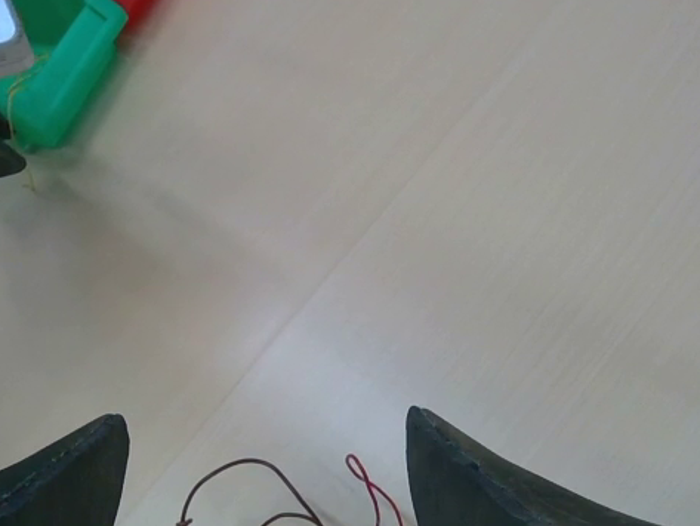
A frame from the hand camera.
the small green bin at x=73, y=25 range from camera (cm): 42.0
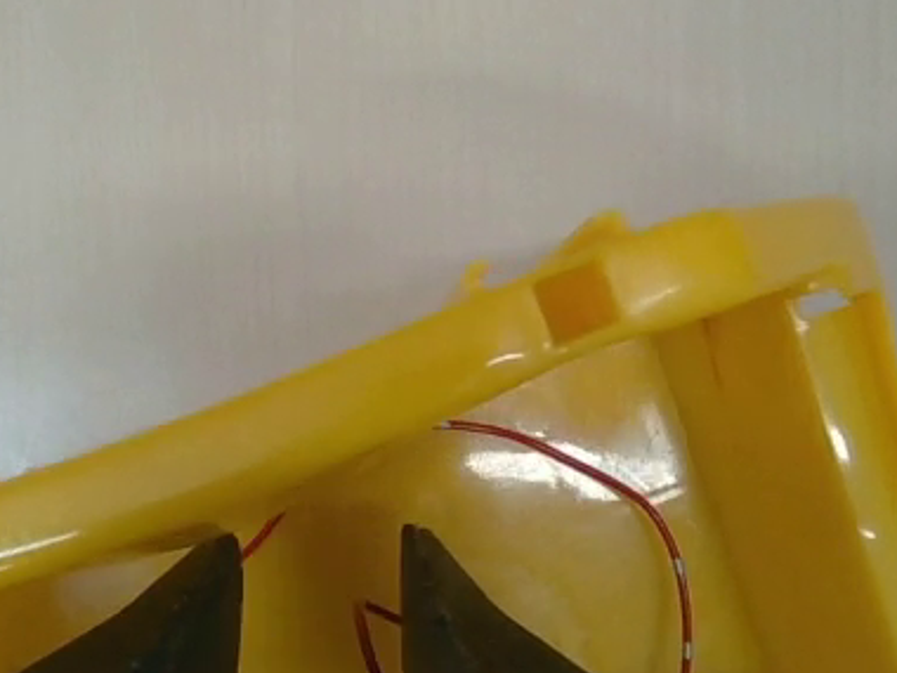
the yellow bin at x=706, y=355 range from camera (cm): 15.1
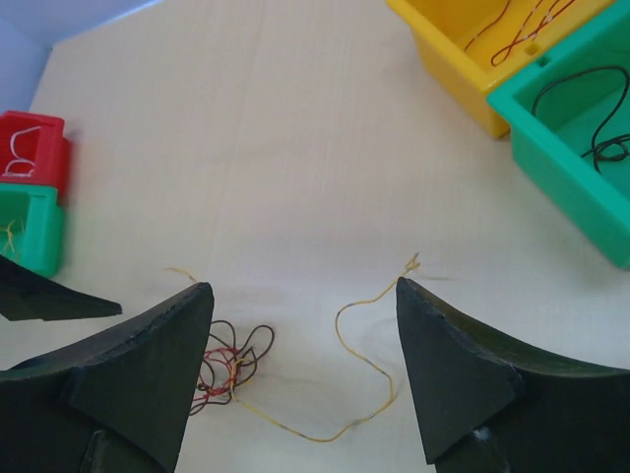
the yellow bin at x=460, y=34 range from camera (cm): 32.8
